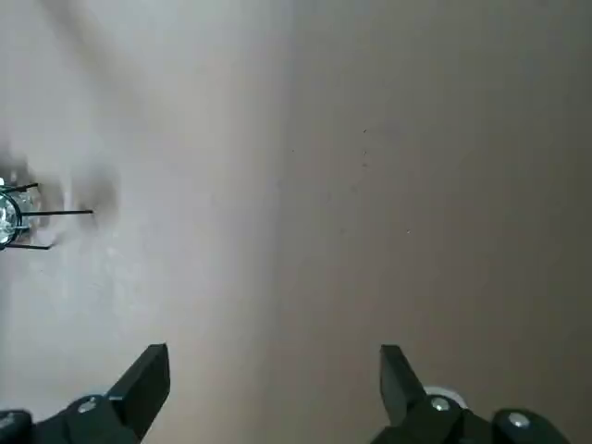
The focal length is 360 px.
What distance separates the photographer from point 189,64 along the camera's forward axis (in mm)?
599

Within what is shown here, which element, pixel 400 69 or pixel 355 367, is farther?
pixel 355 367

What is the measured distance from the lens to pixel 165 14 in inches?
23.45

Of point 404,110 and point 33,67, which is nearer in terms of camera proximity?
point 404,110

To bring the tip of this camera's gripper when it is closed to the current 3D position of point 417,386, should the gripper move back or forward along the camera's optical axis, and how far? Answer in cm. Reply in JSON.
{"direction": "back", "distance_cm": 4.7}

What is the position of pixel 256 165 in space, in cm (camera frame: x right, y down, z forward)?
(-6.8, -9.8, 60.3)

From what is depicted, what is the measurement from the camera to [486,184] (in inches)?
22.76

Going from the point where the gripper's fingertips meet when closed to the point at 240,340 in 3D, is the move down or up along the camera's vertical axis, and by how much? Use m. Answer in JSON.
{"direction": "down", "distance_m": 0.151}

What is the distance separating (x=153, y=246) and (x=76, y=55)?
355 mm

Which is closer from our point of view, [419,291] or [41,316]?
[419,291]

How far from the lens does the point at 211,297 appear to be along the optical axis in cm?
62.6

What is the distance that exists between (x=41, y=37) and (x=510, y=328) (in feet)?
3.082

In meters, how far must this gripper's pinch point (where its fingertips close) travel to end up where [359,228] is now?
0.459

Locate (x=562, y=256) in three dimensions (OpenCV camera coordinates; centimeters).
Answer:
(43.2, 5.4, 57.8)

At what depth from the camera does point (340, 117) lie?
0.587 m

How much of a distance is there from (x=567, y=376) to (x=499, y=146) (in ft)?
1.308

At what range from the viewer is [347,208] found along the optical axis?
0.597 metres

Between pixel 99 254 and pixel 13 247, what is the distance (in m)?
0.162

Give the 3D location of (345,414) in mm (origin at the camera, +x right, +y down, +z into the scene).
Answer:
(84, 336, 624)

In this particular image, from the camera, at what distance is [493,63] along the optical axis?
564 mm

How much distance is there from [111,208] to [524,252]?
70.3 centimetres

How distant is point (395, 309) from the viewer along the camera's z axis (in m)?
0.604

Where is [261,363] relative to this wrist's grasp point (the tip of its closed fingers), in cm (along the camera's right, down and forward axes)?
(-5.5, 19.2, 47.3)

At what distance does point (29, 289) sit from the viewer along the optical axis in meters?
0.650

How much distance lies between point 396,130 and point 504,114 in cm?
17.2
